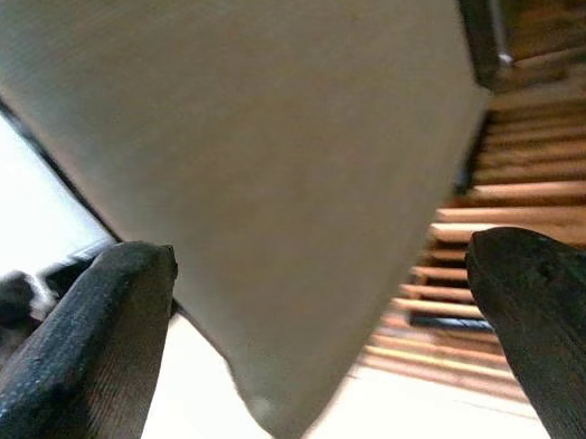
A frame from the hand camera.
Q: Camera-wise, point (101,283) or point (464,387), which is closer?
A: point (101,283)
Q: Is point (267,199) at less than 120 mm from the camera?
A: nope
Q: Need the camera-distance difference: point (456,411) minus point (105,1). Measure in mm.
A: 776
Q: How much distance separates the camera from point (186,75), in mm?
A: 191
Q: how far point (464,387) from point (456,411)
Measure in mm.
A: 55
